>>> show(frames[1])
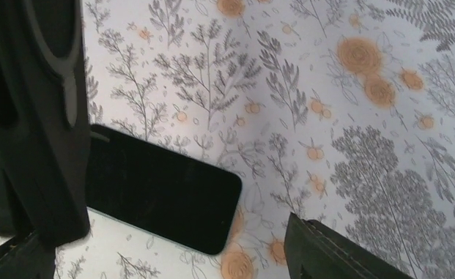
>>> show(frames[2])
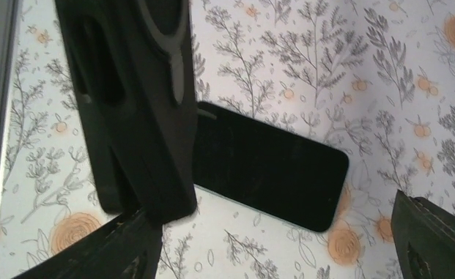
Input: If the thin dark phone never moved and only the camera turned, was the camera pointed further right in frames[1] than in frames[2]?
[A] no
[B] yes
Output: B
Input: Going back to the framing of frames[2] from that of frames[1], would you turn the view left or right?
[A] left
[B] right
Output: A
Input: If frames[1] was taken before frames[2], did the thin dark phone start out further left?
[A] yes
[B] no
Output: A
